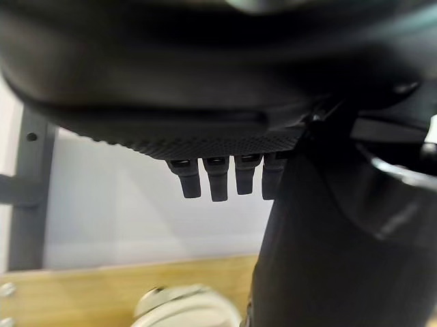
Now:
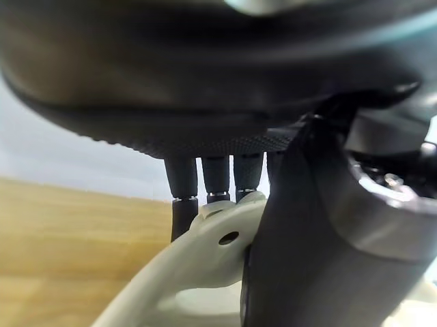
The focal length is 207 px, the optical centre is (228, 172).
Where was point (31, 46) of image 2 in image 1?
on the gripper
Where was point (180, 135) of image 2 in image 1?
on the gripper
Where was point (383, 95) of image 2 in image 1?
on the gripper
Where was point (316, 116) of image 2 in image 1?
on the gripper
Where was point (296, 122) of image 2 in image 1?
on the gripper
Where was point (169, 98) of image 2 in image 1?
on the gripper
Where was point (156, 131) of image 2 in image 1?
on the gripper
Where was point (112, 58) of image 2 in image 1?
on the gripper
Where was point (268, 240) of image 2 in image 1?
on the gripper
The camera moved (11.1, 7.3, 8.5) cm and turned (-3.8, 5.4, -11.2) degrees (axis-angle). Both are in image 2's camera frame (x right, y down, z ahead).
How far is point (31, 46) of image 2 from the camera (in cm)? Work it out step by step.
In image 1: it moves with the camera, so can't triangulate
Depth by eye: about 4.3 cm
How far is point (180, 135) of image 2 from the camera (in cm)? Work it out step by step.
In image 1: it moves with the camera, so can't triangulate
Depth by eye: about 6.9 cm
